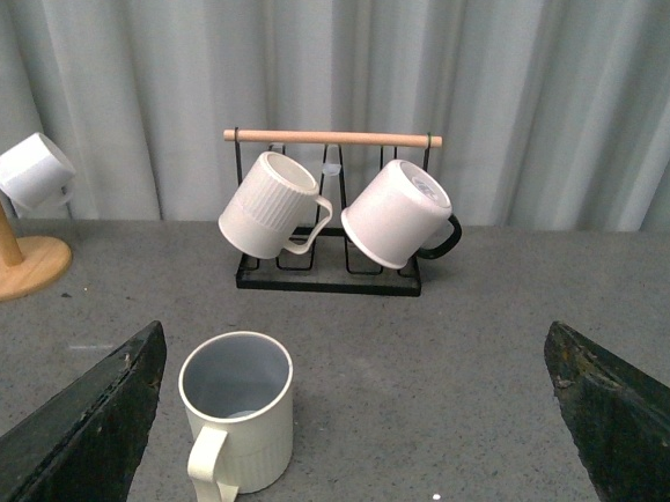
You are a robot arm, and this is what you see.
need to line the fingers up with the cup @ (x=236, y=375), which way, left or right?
left
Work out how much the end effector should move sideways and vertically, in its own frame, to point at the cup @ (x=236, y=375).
left 0.070 m, down 0.232 m
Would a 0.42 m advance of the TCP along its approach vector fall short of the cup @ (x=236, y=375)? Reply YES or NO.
NO
